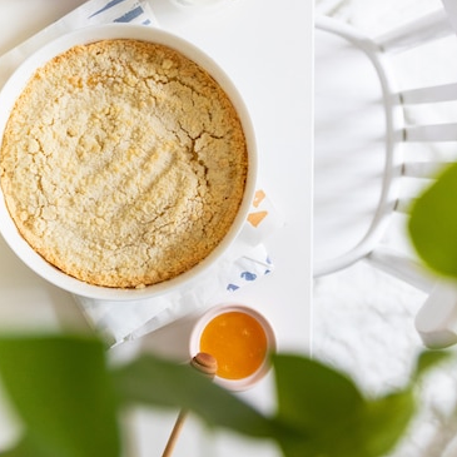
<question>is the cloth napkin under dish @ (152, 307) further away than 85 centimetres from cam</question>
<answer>Yep</answer>
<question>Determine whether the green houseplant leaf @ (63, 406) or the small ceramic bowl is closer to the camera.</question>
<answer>The green houseplant leaf</answer>
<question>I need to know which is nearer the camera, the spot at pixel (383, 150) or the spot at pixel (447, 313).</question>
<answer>The spot at pixel (447, 313)</answer>
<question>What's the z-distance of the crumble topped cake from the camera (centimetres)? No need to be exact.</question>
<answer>121 centimetres</answer>
